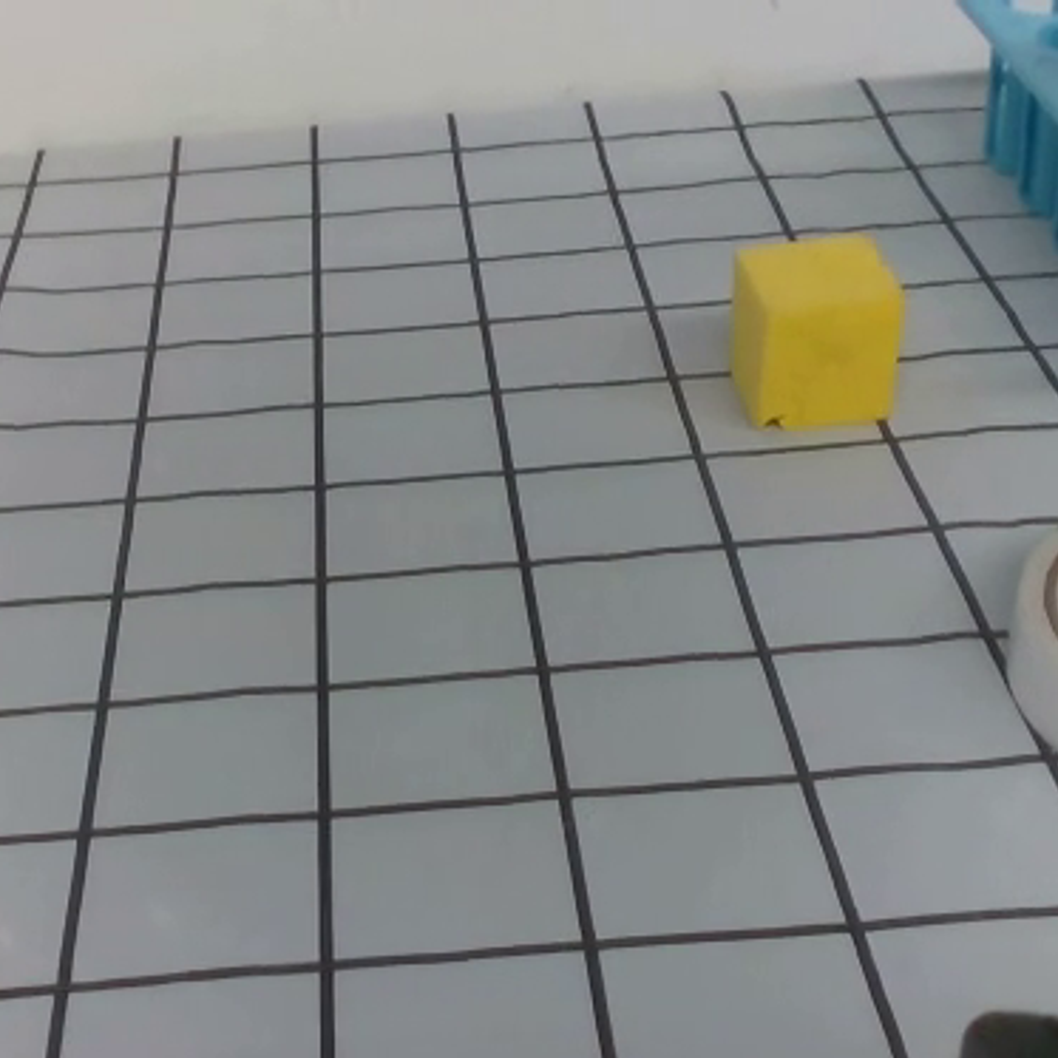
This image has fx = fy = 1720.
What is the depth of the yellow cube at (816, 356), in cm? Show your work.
Physical size ≈ 4.9 cm
Edges: (816, 239), (816, 424)
Size in the image = 424 − 239 = 185 px
Depth = focal length × physical size / size in the image = 1720 × 4.9 / 185 = 45.6 cm
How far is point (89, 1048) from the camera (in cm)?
30.9
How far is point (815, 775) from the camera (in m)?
0.355
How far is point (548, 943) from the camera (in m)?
0.323
